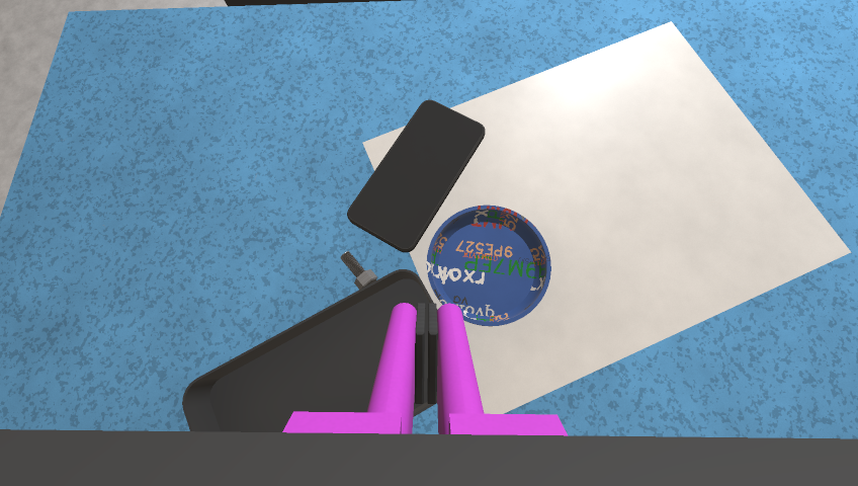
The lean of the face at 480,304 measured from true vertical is 90°.
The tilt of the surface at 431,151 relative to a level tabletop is 0°.
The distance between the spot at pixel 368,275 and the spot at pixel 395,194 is 76 mm.
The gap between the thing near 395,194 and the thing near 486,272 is 14 mm.
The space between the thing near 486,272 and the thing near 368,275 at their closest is 44 mm.
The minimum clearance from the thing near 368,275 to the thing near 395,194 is 23 mm.
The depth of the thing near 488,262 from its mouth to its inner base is 17 mm.
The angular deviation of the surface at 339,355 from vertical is 90°.
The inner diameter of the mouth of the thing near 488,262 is 92 mm.
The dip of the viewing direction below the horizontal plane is 74°.
